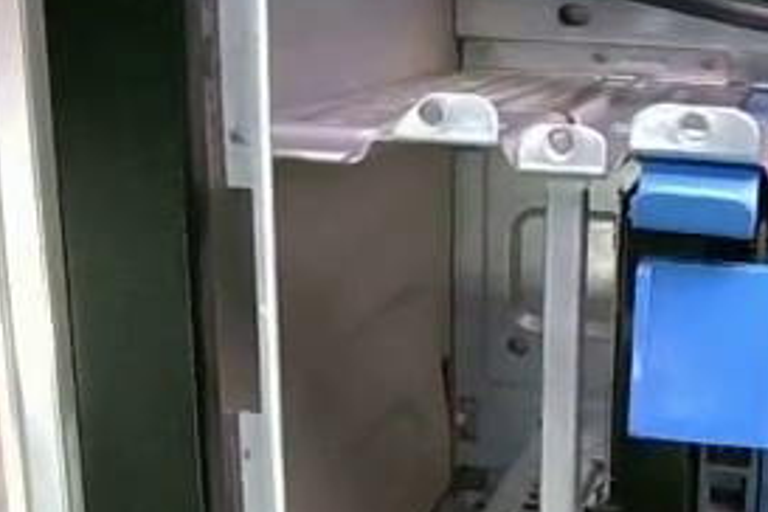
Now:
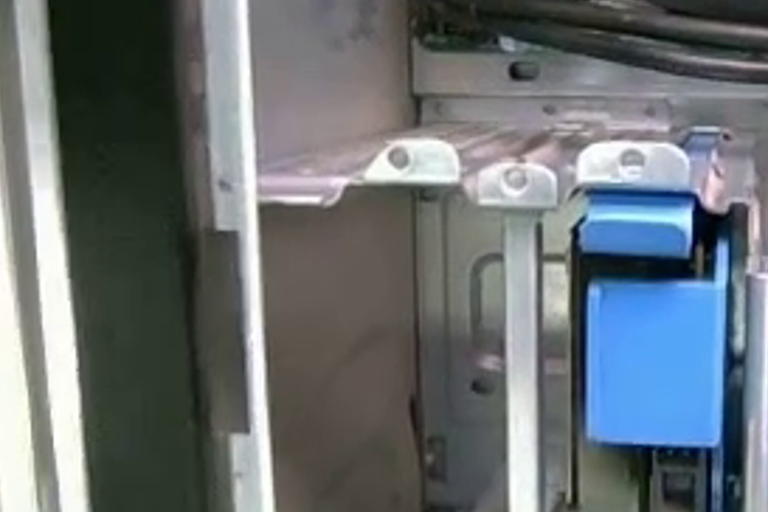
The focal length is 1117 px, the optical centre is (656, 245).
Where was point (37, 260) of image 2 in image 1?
hidden
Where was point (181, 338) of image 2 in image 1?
[185, 305]
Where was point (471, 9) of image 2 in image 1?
out of view
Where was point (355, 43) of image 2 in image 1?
out of view
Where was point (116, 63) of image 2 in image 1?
out of view
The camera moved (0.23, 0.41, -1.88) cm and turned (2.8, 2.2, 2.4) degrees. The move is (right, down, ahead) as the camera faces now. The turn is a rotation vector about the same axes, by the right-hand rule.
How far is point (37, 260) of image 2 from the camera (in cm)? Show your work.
Same point in image 1: hidden, so can't triangulate
Estimated depth ≈ 35.1 cm
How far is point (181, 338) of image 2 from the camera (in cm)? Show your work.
Same point in image 1: (185, 305)
Lens distortion: small
Corrected for the turn = (185, 305) rotated by (-2.8, -2.2, -2.4) degrees = (136, 382)
Disparity in x = 136 - 181 = -45 px
Pixels from centre = 136 - 656 = -520 px
Depth = (focal length · move right - pixels from centre · move ahead) / disparity = (1117 · 0.23 - (-520) · (-1.88)) / (-45) = (256.91 - 977.6) / (-45) = -720.69 / (-45) = 16.0 cm
